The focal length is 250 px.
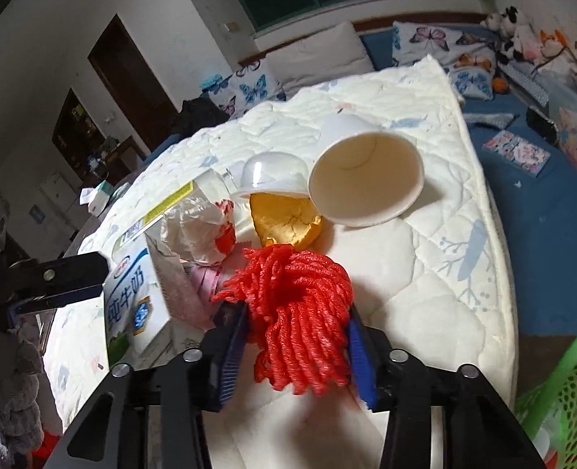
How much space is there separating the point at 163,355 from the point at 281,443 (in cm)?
7.5

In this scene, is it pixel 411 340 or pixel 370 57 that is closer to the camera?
pixel 411 340

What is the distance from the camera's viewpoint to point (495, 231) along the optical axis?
0.122m

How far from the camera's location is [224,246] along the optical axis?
0.168 m

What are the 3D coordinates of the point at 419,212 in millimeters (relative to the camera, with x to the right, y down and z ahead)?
(91, -16, 157)

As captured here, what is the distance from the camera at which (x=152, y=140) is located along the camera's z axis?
254.5 centimetres

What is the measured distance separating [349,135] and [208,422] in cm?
19.1

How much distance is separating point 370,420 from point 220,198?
20.2cm

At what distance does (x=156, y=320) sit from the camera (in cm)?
10.1

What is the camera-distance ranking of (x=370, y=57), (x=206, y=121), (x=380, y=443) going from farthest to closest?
(x=206, y=121), (x=370, y=57), (x=380, y=443)

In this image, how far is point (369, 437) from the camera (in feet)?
0.273

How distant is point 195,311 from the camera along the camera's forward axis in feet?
0.423

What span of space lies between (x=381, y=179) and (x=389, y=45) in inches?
56.25

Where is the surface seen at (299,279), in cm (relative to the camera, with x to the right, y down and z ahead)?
(0.5, 2.1, 11.6)

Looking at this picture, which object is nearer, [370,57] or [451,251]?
[451,251]

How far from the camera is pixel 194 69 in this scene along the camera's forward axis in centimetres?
167.1

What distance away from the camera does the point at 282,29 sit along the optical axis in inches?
66.67
